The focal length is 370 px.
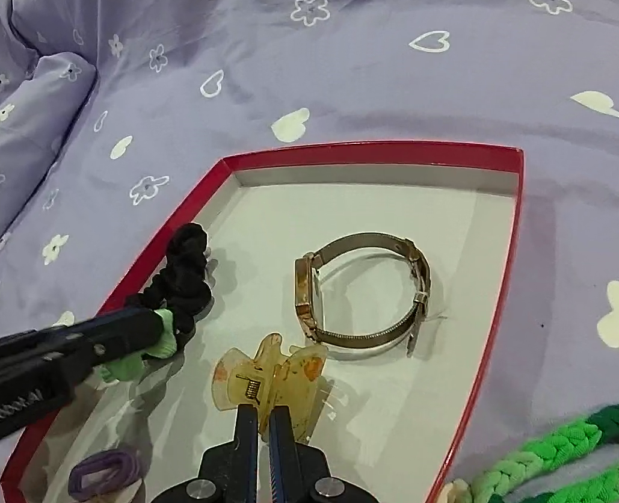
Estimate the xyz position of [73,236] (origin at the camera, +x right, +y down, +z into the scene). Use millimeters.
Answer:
(-253, -27, 343)

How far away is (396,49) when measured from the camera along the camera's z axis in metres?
0.281

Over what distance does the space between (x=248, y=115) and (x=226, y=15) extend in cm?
16.6

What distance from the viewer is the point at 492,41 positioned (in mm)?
240

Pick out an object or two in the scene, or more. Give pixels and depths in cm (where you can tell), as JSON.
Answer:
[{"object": "rose-gold watch", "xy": [362, 295], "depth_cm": 17.3}, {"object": "green braided band", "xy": [569, 485]}]

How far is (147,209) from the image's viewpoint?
307 mm

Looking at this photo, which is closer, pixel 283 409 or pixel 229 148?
pixel 283 409

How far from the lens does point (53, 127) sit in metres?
0.525

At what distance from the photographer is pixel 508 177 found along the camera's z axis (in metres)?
0.170

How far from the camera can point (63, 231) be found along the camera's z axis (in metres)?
0.362

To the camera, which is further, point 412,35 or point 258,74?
point 258,74

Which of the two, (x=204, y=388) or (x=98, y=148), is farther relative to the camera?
(x=98, y=148)

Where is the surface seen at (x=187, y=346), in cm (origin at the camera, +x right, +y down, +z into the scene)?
(-6.8, 5.3, 19.4)

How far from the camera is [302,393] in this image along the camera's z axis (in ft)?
0.409

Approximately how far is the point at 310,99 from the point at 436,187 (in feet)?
0.536

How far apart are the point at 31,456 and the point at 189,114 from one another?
364 mm

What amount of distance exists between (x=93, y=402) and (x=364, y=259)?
0.609 feet

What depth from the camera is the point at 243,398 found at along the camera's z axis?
12.3 centimetres
